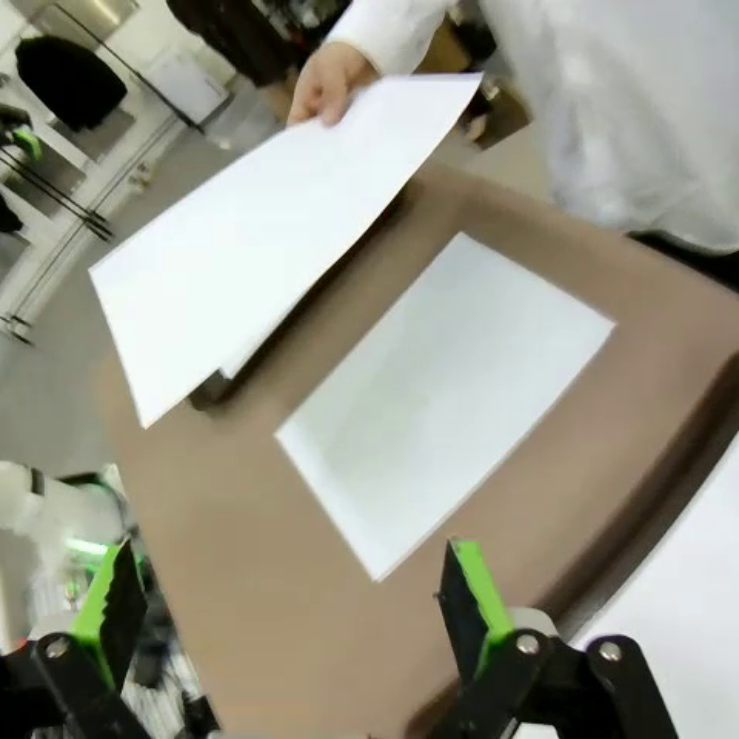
the white paper sheet at (x=481, y=345) length estimate: 294mm.
